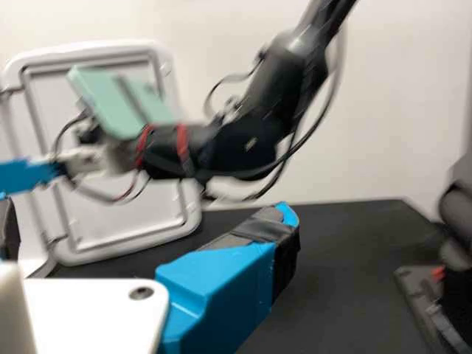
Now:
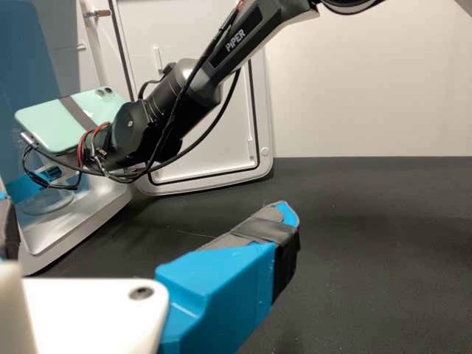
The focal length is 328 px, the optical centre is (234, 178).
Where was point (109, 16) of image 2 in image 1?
[21, 93]
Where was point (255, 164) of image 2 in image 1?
[183, 221]
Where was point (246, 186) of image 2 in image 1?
[174, 245]
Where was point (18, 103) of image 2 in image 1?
out of view
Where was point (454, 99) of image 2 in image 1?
[356, 152]
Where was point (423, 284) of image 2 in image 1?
[317, 341]
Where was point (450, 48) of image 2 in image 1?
[346, 108]
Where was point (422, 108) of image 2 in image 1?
[330, 160]
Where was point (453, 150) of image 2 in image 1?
[362, 196]
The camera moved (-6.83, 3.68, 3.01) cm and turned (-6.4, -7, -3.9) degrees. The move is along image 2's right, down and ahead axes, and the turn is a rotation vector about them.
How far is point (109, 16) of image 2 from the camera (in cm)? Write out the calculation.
Match in image 1: (21, 93)
Lens distortion: too large to triangulate
Estimated depth ≈ 52.5 cm
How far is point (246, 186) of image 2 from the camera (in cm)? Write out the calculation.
Match in image 1: (174, 245)
Lens distortion: small
Corrected for the turn = (174, 245) rotated by (6.4, 7, 3.9) degrees = (212, 204)
Disparity in x = 212 − 246 = -34 px
Pixels from centre = 212 − 234 = -22 px
Depth = (focal length × move right − pixels from centre × move ahead) / disparity = (328 × (-6.83) − (-22) × 3.01) / (-34) = (-2240.24 − (-66.22)) / (-34) = -2174.02 / (-34) = 63.9 cm
